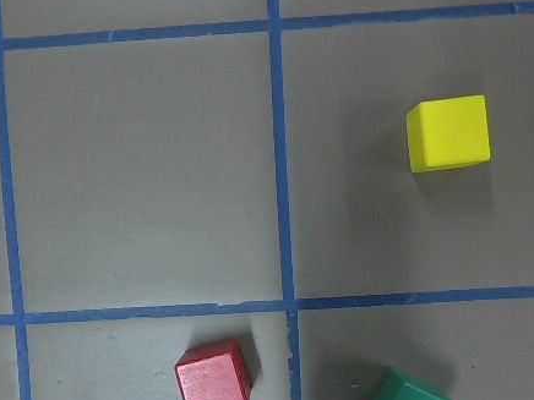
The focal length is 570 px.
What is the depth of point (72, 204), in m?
0.487
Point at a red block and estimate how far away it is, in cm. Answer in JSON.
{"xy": [212, 376], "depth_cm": 44.3}
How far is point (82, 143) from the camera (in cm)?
48.3
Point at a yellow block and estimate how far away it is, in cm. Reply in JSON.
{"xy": [446, 129], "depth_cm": 42.6}
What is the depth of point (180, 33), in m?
0.474
